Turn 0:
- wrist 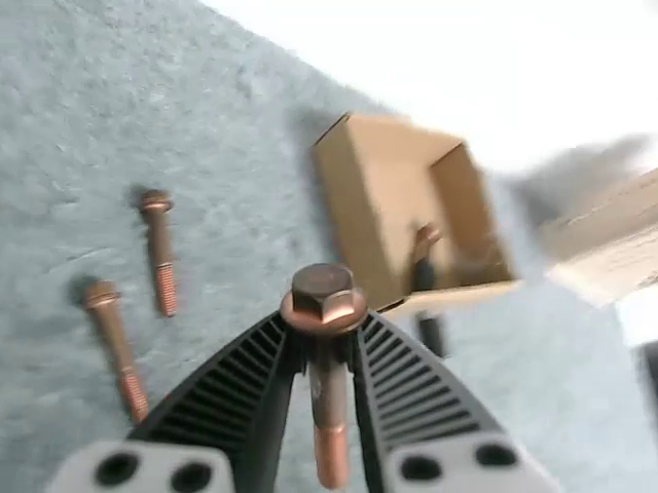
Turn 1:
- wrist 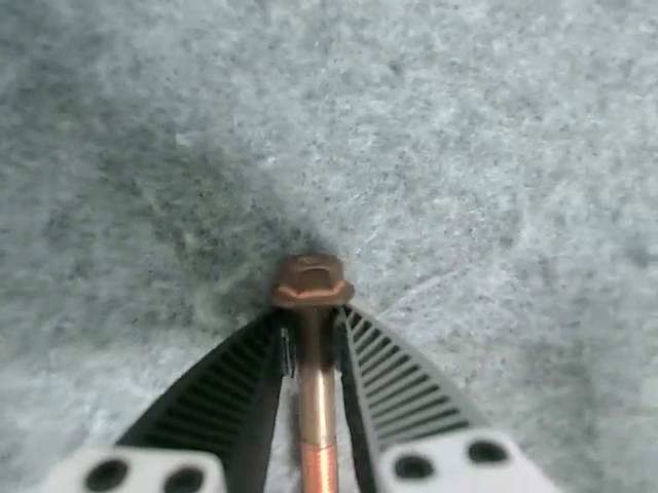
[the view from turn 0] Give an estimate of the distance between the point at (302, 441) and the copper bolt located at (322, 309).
21.1 cm
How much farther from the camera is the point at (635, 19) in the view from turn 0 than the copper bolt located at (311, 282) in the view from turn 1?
31.6 cm
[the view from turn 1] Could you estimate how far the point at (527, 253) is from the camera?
12.3 cm
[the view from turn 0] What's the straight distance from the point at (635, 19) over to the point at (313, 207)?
35.0 cm
